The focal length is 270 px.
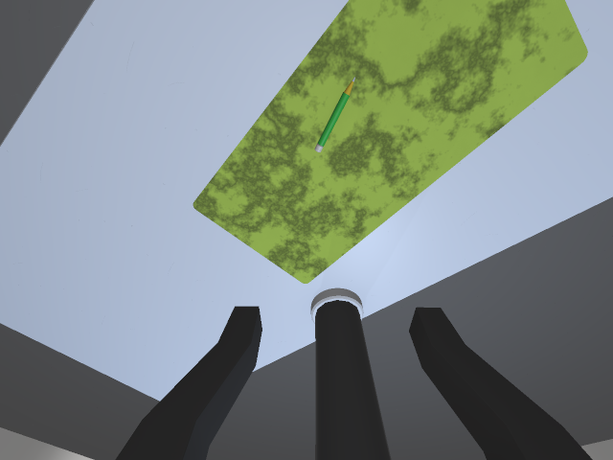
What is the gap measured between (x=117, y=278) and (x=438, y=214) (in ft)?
1.68

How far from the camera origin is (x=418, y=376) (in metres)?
2.22

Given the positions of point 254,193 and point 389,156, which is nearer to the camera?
point 389,156

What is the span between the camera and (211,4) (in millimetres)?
257

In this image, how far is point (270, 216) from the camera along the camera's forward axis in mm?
378

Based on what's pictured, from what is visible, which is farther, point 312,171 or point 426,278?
point 426,278

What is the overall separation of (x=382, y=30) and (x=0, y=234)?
1.924 feet

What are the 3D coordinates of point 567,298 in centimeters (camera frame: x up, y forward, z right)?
(-44.5, 173.7, 169.6)

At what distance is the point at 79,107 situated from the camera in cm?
30.7

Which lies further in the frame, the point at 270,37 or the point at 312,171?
the point at 312,171

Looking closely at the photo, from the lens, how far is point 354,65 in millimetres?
282

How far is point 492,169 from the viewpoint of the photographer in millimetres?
339

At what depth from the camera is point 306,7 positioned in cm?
25.8

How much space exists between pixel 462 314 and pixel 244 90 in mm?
2041

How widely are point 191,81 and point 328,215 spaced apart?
0.743 ft

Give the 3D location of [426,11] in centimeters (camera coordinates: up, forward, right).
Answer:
(21.1, 25.8, 11.6)

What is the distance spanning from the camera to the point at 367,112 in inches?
12.04
